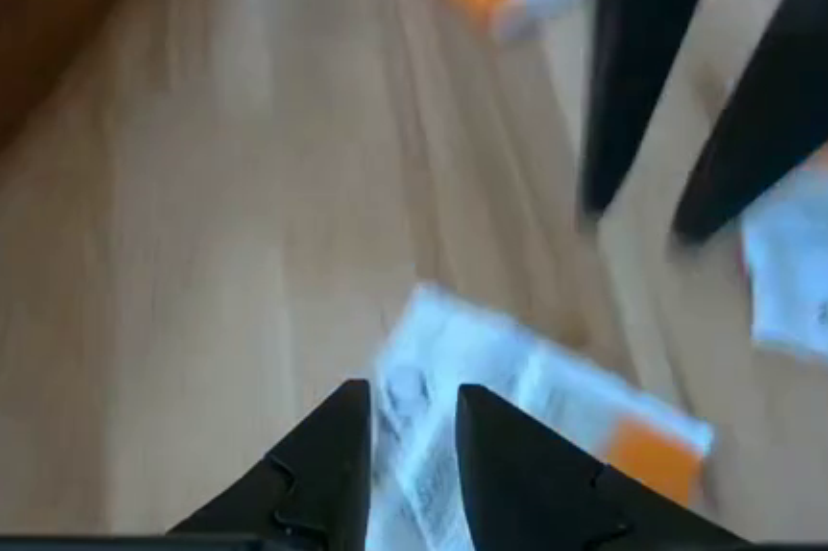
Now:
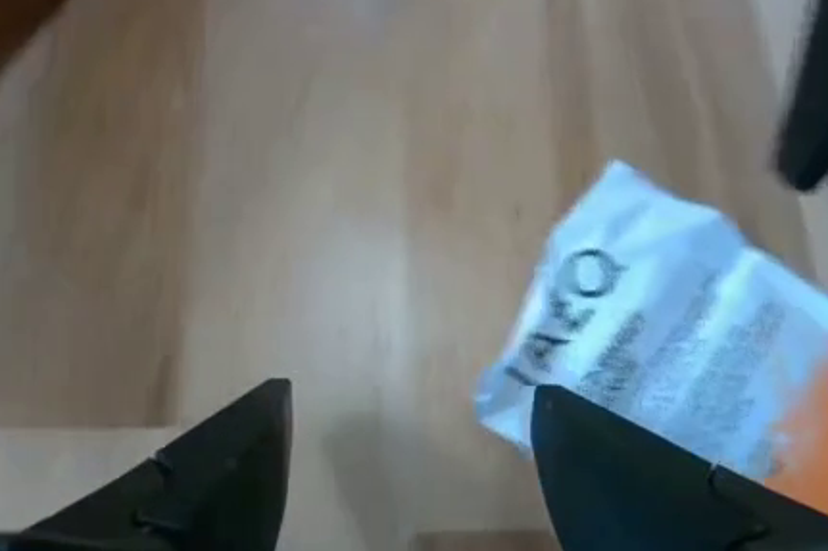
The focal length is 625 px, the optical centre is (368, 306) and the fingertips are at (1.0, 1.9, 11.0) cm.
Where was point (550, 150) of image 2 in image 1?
[410, 275]
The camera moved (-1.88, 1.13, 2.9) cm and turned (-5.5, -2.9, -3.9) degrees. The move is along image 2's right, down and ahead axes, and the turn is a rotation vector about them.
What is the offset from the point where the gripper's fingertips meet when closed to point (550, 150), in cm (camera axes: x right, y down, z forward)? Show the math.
In image 1: (410, 275)
Lens distortion: small
Corrected for the turn = (410, 275) rotated by (5.5, 2.9, 3.9) degrees = (447, 218)
Parallax in x = 447 - 550 = -103 px
Pixels from centre = 447 - 368 = 79 px
Depth = (focal length * move right - pixels from centre * move ahead) / parallax = (625 * (-1.88) - 79 * 2.9) / (-103) = (-1175 - 229.1) / (-103) = -1404.1 / (-103) = 13.6 cm
Right of the camera = (x - centre x) * depth / focal length = (550 - 368) * 13.6 / 625 = 4.0 cm
Down from the camera = (y - centre y) * depth / focal length = (150 - 306) * 13.6 / 625 = -3.4 cm
From the fingertips = (right, down, depth) - fingertips = (4.0, -3.4, 13.6) - (1.0, 1.9, 11.0) = (3.0, -5.3, 2.6) cm
Would closing now pinch that exact spot? no
